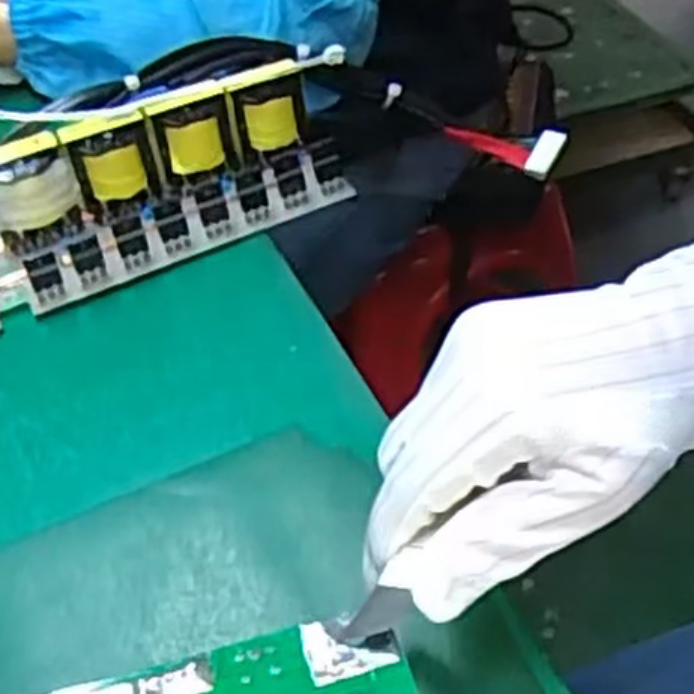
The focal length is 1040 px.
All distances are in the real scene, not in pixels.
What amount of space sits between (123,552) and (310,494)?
0.076m

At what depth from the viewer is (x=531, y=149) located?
64.8cm

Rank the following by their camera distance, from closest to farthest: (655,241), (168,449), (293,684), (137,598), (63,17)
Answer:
(293,684) < (137,598) < (168,449) < (63,17) < (655,241)

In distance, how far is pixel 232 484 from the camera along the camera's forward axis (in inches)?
17.22

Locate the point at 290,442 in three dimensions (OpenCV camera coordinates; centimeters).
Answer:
(-2.4, 4.1, 44.7)

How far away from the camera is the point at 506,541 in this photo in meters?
0.308

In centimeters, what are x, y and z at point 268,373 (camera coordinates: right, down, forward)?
(-3.6, 1.2, 48.5)

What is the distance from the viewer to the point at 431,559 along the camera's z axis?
0.314m

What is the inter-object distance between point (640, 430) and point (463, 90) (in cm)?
66.6

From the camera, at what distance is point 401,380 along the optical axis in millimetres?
1029

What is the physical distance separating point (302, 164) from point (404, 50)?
1.092 feet

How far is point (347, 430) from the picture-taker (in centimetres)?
44.5

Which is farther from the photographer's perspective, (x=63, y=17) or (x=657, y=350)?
(x=63, y=17)

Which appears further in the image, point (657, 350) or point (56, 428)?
point (56, 428)

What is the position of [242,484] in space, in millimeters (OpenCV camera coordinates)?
(-43, 57, 436)

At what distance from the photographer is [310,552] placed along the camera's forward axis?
40.2 cm

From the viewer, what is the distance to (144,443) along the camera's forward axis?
0.461 m

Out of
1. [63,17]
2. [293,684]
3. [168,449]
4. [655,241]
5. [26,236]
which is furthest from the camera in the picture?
[655,241]

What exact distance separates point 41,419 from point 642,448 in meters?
0.286

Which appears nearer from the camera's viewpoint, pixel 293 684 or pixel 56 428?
pixel 293 684

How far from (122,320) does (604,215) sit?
1281 mm

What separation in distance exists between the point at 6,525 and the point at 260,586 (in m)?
0.115

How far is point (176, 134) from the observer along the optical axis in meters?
0.569
